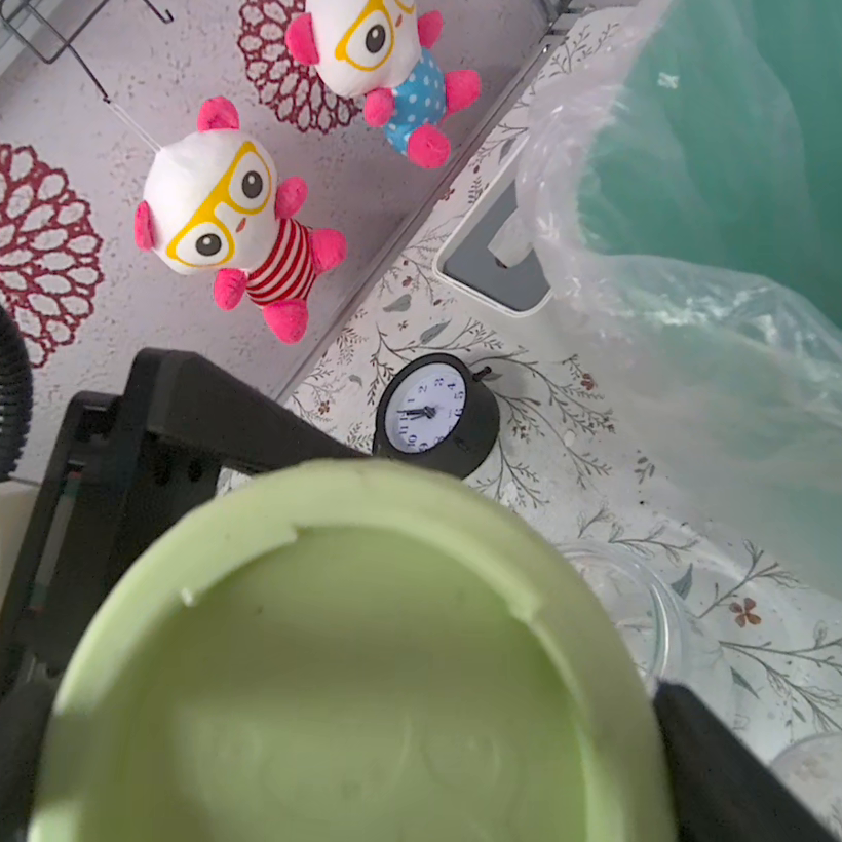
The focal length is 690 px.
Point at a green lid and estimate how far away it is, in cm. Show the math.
Location: (352, 762)
Edge pixels: (54, 713), (651, 713)
Size in pixels = 651 - 54 = 597 px
Physical size ≈ 6.8 cm
Distance = focal length · physical size / size in pixels = 690 · 6.8 / 597 = 7.9 cm
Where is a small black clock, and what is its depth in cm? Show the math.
Location: (434, 411)
Edge pixels: (383, 397), (500, 428)
Size in pixels = √((500 - 383)² + (428 - 397)²) = 121 px
Physical size ≈ 9.3 cm
Distance = focal length · physical size / size in pixels = 690 · 9.3 / 121 = 53.0 cm
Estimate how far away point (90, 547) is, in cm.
14.9
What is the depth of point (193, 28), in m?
0.613
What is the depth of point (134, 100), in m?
0.608
